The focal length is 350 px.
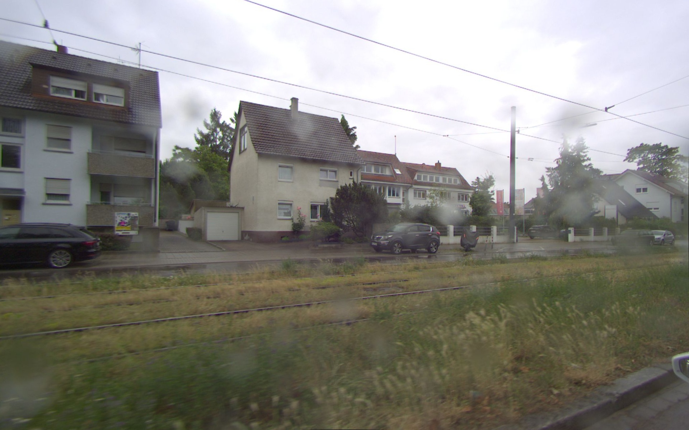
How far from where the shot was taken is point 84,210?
63.4 ft

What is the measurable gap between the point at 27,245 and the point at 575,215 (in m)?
40.2

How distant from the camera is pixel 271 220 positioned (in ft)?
82.6

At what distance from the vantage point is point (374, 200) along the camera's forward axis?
2195 centimetres

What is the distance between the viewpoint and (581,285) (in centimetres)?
612

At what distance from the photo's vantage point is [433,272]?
11.1m

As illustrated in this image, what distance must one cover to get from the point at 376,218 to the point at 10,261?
18.4 metres

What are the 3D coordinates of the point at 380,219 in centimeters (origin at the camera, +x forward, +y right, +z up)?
(2396, 230, -9)

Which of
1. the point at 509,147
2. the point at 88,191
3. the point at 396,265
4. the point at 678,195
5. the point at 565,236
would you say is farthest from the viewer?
the point at 678,195

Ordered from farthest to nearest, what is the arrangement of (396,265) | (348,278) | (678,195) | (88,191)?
(678,195)
(88,191)
(396,265)
(348,278)

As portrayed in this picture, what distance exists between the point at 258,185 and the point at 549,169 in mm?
31032

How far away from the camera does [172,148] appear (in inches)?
2535

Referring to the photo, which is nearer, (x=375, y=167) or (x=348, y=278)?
(x=348, y=278)

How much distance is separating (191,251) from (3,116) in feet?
39.3

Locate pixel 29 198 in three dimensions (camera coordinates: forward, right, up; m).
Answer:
(18.45, -16.57, 0.96)

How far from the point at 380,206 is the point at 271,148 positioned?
898cm

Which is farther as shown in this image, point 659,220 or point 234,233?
point 659,220

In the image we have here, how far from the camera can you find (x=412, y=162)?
62.6 meters

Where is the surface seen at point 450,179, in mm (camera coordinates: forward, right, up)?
(63207, 18490, 6607)

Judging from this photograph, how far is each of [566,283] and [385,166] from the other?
50.3 meters

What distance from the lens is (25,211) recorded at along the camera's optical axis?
18365mm

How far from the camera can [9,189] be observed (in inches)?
717

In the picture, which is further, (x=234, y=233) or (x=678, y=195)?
(x=678, y=195)
